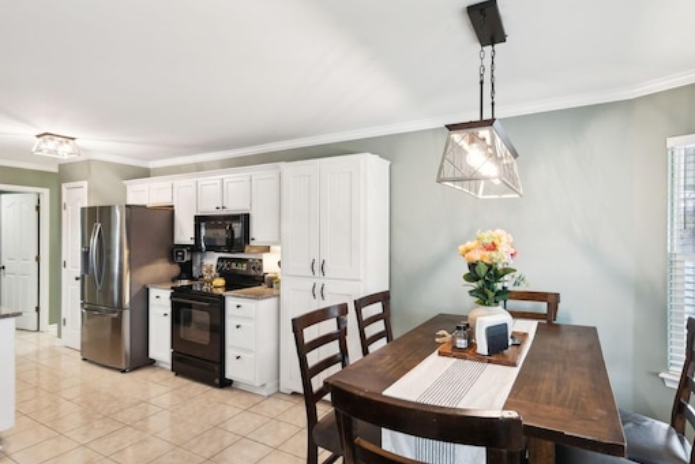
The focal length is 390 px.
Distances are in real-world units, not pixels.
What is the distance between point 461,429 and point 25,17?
8.20 ft

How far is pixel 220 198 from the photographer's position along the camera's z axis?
14.1 feet

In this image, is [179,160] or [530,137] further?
[179,160]

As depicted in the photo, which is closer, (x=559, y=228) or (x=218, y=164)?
(x=559, y=228)

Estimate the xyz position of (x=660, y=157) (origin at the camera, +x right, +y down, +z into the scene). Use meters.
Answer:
(2.02, -0.48, 2.45)

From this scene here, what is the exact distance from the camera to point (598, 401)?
132 centimetres

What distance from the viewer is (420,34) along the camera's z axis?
6.53ft

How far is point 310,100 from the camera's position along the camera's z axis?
2944 millimetres

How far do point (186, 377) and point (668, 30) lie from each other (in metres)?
4.58

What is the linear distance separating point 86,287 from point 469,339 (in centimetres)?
438

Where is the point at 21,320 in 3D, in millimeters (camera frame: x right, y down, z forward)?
(-4892, 1332, 6108)

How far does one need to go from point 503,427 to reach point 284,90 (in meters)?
2.54

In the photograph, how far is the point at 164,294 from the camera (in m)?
4.27

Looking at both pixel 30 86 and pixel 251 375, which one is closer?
pixel 30 86

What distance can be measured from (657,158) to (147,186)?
5.06 metres

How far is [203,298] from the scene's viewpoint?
386 cm

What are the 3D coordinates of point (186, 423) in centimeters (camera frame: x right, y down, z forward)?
(-125, 149, 306)

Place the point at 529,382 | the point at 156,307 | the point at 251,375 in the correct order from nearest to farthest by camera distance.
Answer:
the point at 529,382
the point at 251,375
the point at 156,307

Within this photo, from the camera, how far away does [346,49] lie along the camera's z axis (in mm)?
2174

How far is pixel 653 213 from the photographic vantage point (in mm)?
2459

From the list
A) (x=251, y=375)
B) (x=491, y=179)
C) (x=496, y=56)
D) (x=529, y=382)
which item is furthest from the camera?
(x=251, y=375)

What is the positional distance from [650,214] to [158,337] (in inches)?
181

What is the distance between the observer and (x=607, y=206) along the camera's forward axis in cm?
263
